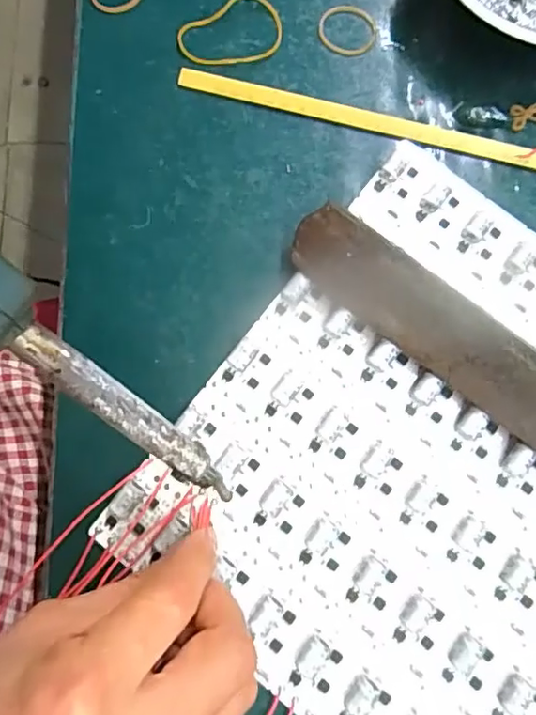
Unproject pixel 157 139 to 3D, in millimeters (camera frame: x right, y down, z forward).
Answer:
(-56, -111, 285)

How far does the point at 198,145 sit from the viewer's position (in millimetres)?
285

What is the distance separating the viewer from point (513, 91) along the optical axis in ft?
0.941

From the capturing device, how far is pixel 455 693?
26.1 cm

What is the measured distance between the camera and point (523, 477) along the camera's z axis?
0.881ft

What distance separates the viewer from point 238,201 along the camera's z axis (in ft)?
0.927

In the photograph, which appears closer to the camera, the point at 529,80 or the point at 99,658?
the point at 99,658

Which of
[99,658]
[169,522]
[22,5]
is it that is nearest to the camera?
[99,658]

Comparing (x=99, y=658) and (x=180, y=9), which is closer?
(x=99, y=658)

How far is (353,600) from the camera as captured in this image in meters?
0.264

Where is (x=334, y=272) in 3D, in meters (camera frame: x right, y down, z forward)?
(0.030, -0.039, 0.257)

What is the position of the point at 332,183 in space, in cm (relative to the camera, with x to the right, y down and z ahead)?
(3.3, -8.9, 28.5)

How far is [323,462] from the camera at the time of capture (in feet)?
0.884

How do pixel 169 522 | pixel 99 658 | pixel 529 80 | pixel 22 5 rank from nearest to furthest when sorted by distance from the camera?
pixel 99 658
pixel 169 522
pixel 529 80
pixel 22 5

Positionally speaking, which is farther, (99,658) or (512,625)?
(512,625)

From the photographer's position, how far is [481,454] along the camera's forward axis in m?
0.270

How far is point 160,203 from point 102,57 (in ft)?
0.290

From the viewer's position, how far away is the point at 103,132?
0.943 feet

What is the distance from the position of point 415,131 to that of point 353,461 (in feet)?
0.549

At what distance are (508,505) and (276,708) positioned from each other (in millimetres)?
131

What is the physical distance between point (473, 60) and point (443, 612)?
0.272 metres

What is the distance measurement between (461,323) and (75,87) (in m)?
0.229

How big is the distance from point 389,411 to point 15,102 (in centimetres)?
111.8
